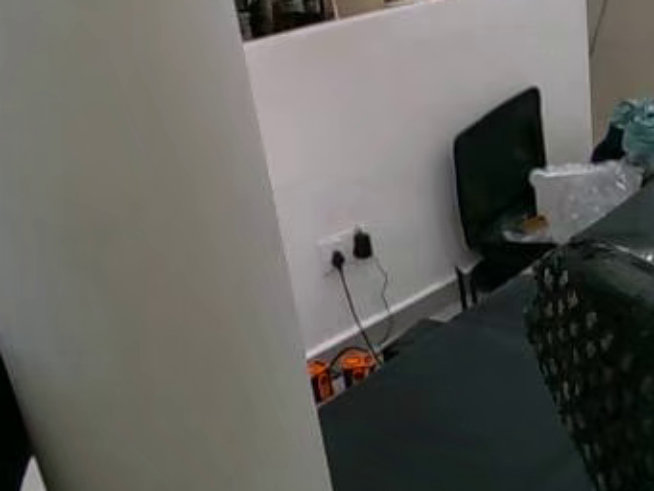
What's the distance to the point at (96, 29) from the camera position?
approximately 6.3 cm

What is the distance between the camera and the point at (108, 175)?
approximately 6.6 cm

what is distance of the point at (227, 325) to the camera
approximately 7.4 cm

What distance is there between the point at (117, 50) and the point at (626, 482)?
approximately 6.4 cm

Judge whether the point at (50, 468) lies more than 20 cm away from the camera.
no

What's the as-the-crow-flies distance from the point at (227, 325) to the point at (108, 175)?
approximately 1.9 cm

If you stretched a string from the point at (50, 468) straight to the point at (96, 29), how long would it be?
approximately 4.5 cm

